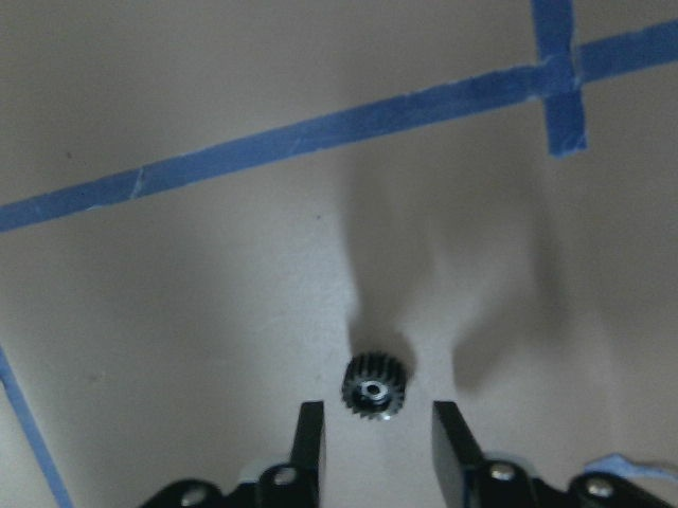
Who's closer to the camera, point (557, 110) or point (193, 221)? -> Point (557, 110)
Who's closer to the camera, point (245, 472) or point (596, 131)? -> Point (596, 131)
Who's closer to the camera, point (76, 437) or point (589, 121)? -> Point (589, 121)
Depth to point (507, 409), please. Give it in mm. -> Roughly 167 millimetres
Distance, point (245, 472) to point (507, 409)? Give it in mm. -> Roughly 105 millimetres
